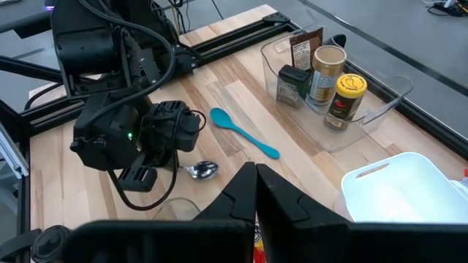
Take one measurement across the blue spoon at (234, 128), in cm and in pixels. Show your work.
Real span ≈ 17.6 cm
Opposite edges: (210, 110), (275, 159)
Apparent span = √((275 - 210)² + (159 - 110)²) = 81 px
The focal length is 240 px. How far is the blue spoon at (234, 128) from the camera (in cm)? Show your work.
Distance = focal length · real span / apparent span = 240 · 17.6 / 81 = 52.1 cm
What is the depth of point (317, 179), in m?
0.422
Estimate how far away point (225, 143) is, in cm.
48.6
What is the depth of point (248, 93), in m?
0.566
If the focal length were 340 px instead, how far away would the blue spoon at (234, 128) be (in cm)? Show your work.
Distance = focal length · real span / apparent span = 340 · 17.6 / 81 = 73.9 cm
